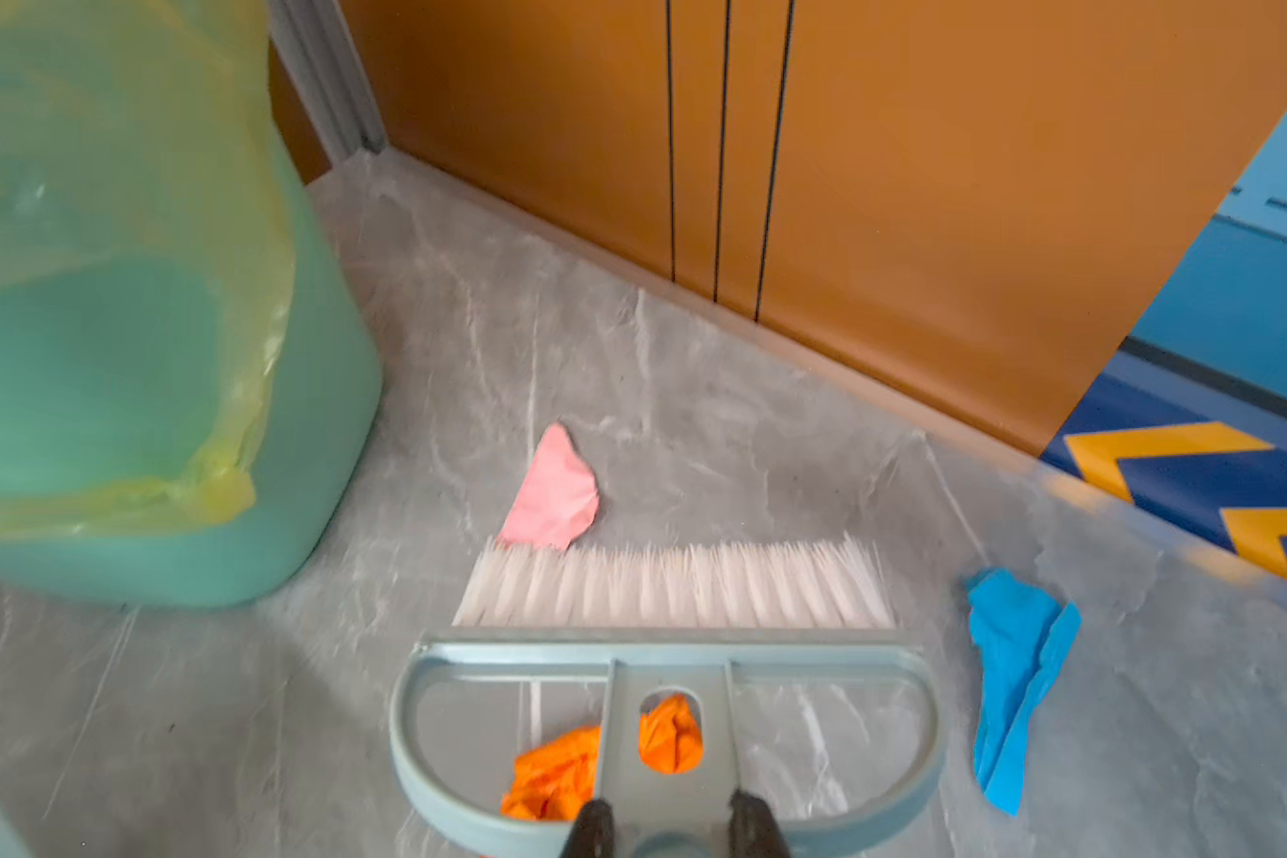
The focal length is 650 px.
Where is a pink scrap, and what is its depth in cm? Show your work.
Location: (552, 494)
Edges: (524, 481), (596, 514)
Span in the image = √((596 - 524)² + (514 - 481)²) = 79 px
Physical span ≈ 4.7 cm
Distance from the camera = focal length · physical span / span in the image = 650 · 4.7 / 79 = 38.7 cm
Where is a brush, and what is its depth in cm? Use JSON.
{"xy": [672, 648], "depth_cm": 11.3}
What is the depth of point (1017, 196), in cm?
31.1
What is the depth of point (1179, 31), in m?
0.239
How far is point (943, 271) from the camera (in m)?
0.360
